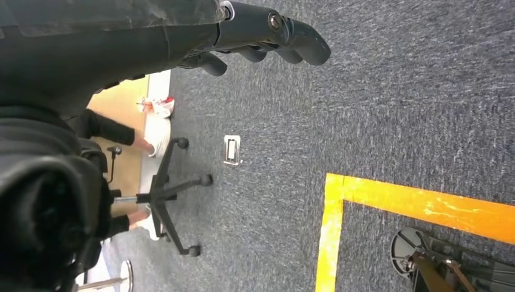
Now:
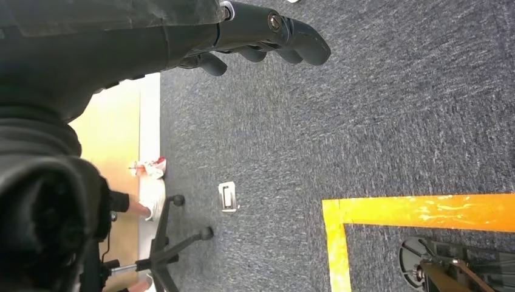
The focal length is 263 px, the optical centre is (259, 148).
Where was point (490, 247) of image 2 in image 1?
[486, 254]
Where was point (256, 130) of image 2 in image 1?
[271, 88]
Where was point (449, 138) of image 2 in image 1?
[479, 139]
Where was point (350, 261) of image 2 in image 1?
[341, 236]
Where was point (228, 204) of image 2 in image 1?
[231, 156]
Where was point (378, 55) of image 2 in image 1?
[424, 30]
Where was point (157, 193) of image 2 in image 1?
[162, 132]
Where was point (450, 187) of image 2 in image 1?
[464, 188]
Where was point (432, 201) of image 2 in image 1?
[440, 198]
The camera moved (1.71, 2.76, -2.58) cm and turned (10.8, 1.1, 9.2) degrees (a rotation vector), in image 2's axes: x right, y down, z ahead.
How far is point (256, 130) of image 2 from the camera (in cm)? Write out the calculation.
Same point in image 1: (271, 88)
Lens distortion: small
Without the rotation = (271, 88) rotated by (-10.8, -1.1, -9.2) degrees = (260, 138)
Disparity in y = 138 - 130 = 8 px, too small to triangulate
Depth ≈ 97.5 cm
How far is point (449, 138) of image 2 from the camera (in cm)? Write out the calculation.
Same point in image 1: (479, 139)
Lens distortion: small
Without the rotation = (479, 139) rotated by (-10.8, -1.1, -9.2) degrees = (470, 154)
Disparity in x = 470 - 449 = 21 px
Pixels from centre = 470 - 259 = 211 px
Depth = (focal length × move right - pixels from centre × move ahead) / disparity = (263 × 1.71 - 211 × (-2.58)) / 21 = (449.73 - (-544.38)) / 21 = 994.11 / 21 = 47.3 cm
